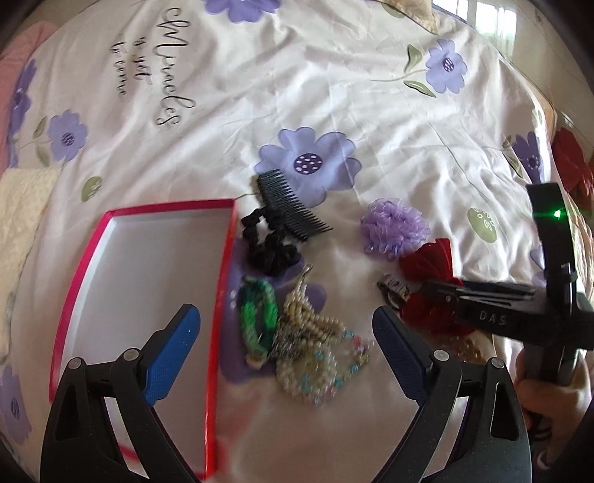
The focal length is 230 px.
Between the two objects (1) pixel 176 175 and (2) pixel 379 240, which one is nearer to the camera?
(2) pixel 379 240

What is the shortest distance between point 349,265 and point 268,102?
0.312 m

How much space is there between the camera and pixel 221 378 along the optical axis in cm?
17.2

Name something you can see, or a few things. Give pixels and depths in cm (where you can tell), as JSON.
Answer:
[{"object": "green bracelet", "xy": [258, 316]}, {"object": "black comb", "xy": [290, 204], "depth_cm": 30.5}, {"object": "red-rimmed white tray", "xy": [149, 268], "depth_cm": 23.8}, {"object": "black scrunchie", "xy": [269, 247], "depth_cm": 25.1}]

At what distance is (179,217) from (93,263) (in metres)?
0.148

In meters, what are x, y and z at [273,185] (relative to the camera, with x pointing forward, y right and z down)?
(0.318, -0.019, -0.083)

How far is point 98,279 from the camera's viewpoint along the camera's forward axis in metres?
0.228

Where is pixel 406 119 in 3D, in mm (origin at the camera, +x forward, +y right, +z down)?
(380, 251, -260)

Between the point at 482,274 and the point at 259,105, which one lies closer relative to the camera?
the point at 482,274

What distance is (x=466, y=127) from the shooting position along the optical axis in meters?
0.393

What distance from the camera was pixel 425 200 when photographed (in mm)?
281

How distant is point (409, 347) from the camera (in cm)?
7.2

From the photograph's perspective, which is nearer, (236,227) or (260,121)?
(236,227)

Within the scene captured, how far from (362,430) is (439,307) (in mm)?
125

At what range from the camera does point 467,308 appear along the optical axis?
0.116 meters

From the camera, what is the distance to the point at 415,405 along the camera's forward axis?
0.139m

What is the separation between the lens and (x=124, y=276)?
0.231 metres

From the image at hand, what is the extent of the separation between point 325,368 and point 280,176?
25.8 cm
